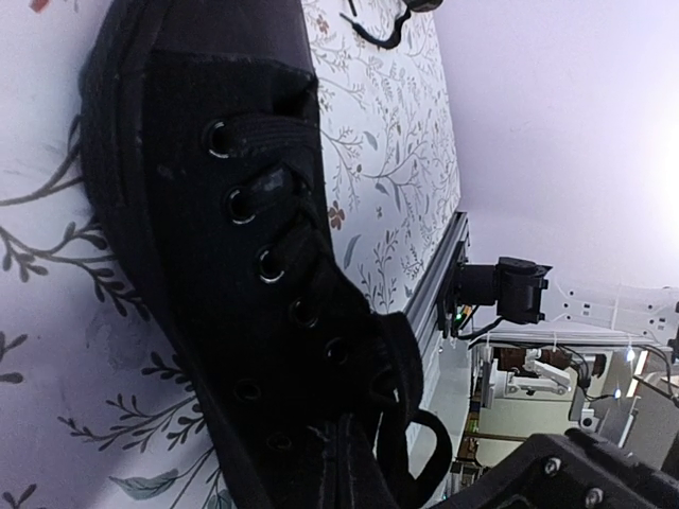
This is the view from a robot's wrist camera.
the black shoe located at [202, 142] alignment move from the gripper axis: 3cm to the left; 8cm up
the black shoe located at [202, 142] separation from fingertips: 8cm
